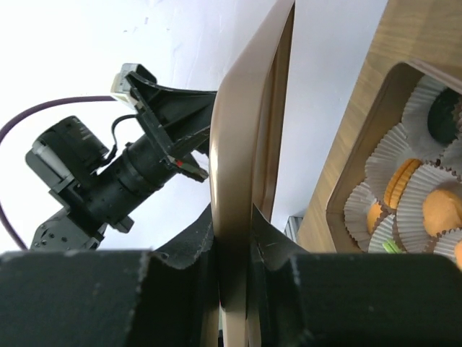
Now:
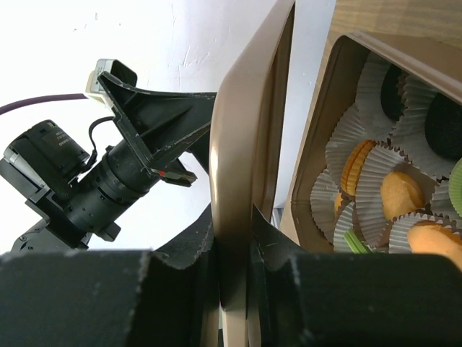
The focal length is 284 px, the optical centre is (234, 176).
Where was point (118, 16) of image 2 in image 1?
[168, 23]
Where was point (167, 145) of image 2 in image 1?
moved
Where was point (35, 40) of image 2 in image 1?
[87, 38]
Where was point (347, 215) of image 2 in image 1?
[385, 227]
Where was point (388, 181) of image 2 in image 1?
[433, 197]
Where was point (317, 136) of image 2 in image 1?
[360, 151]
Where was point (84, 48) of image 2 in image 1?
[132, 49]
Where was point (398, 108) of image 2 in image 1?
[452, 132]
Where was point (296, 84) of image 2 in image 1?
[328, 100]
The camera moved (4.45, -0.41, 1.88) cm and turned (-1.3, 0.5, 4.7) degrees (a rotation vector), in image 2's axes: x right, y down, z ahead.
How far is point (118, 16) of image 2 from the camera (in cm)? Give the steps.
Match in image 1: (168, 23)
Lens distortion: small
Corrected for the turn = (168, 23) rotated by (1.3, -0.5, -4.7) degrees = (152, 20)
Shift in x = 152 − 118 = 34 px
Pixels from centre = 152 − 234 = -82 px
Depth = (focal length × move right − pixels from centre × move ahead) ÷ shift = (284 × 4.45 − (-82) × 1.88) ÷ 34 = (1263.8 − (-154.16)) ÷ 34 = 1417.96 ÷ 34 = 41.7 cm
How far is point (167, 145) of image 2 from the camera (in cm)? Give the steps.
Match in image 1: it moved, so can't triangulate
Depth ≈ 22.4 cm
